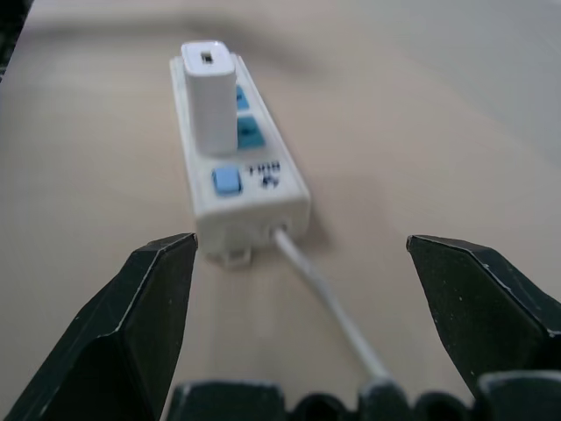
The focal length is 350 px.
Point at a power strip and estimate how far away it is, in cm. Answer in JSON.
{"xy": [250, 192], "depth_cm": 17.4}
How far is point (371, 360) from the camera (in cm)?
14.0
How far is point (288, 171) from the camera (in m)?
0.188
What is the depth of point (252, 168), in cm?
18.7
